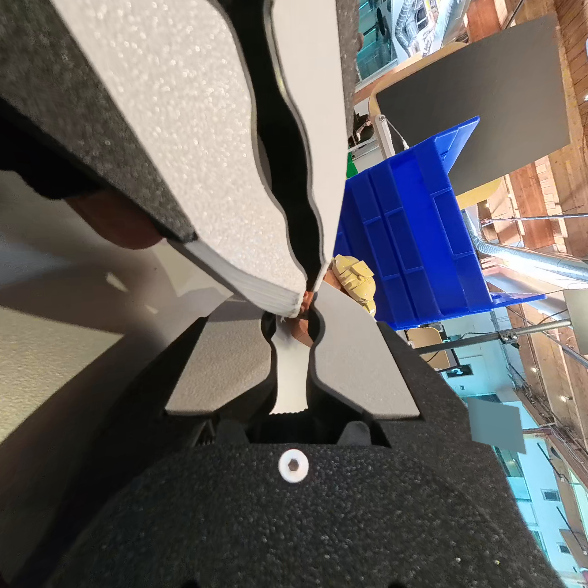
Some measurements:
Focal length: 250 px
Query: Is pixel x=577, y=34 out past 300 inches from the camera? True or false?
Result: false
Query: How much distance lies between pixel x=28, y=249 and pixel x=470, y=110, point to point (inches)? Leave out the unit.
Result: 31.1
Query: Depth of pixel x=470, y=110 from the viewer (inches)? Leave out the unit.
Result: 22.0
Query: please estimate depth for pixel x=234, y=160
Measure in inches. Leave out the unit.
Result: 2.1
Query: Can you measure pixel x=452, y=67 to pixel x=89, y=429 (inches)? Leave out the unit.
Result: 32.3
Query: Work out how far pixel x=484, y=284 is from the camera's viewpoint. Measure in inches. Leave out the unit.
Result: 10.5
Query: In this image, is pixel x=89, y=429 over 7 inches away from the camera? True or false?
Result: false
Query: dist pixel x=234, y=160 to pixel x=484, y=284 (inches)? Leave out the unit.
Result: 12.1
